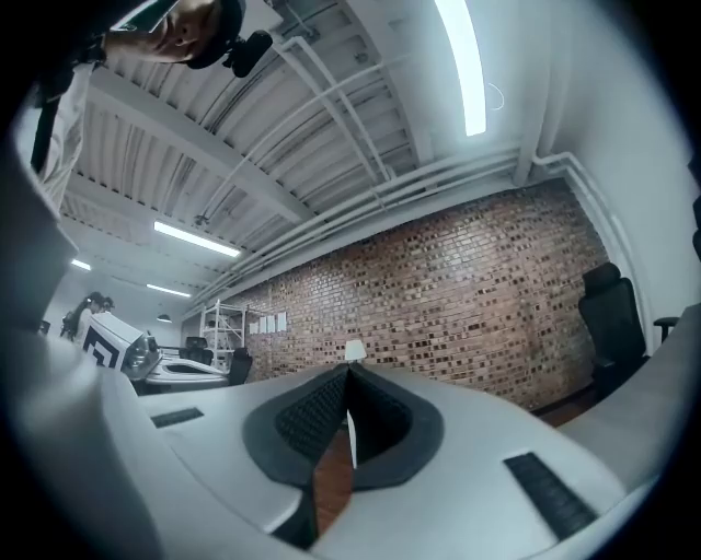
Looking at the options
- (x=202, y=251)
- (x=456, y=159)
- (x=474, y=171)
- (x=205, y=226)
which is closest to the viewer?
(x=456, y=159)

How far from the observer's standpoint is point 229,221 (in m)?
2.08

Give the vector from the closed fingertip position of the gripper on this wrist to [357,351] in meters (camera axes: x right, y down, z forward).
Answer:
(0.081, 0.606, 1.318)

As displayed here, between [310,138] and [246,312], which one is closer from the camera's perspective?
[310,138]

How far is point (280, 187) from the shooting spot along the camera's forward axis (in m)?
1.70

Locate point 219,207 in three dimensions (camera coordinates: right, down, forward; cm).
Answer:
(-176.6, -98.5, 179.2)

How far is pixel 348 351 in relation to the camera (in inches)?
56.72

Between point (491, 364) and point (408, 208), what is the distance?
1.86m

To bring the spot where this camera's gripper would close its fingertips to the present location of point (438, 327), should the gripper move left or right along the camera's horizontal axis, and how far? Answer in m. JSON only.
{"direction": "right", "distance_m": 0.837}

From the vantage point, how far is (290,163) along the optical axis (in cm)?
148.7

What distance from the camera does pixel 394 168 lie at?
1689mm

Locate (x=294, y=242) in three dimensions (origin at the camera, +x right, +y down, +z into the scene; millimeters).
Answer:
(-763, -513, 2174)

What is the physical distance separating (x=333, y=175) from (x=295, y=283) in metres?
1.61

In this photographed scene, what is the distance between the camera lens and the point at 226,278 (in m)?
3.08

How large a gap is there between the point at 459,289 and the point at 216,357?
365.1 centimetres

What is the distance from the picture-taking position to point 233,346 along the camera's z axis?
2.85 m

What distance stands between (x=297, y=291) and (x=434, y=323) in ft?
6.13

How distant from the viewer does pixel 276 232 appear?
2.50 metres

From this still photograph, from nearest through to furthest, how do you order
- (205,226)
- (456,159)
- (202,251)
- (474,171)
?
1. (456,159)
2. (474,171)
3. (205,226)
4. (202,251)

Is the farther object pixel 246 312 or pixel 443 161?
pixel 246 312

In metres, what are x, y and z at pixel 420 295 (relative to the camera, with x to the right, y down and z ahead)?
(0.701, 0.164, 1.555)

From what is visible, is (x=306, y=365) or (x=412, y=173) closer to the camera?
(x=412, y=173)

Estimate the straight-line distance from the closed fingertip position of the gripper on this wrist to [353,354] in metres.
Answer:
1.45

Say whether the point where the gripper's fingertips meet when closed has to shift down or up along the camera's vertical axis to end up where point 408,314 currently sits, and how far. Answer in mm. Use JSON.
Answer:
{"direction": "down", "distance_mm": 296}

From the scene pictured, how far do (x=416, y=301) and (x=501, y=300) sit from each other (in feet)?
2.62

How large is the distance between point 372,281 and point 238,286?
10.743 feet

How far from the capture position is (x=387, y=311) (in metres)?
1.68
